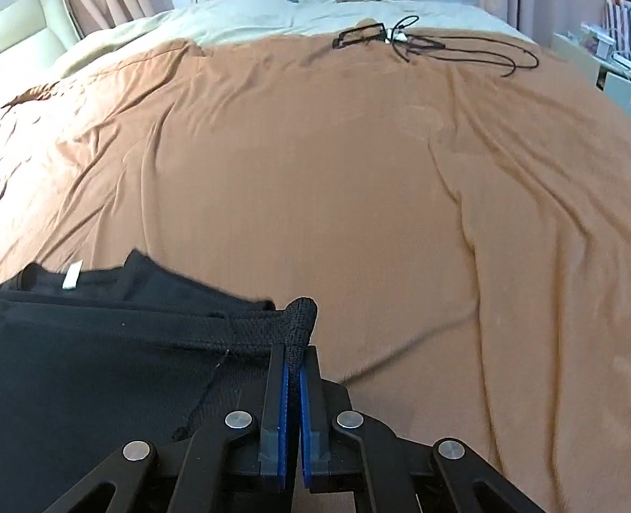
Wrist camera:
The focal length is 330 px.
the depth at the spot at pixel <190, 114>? 40.4 centimeters
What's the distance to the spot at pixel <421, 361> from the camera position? 18.0 centimeters
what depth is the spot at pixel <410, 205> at 25.3 centimeters
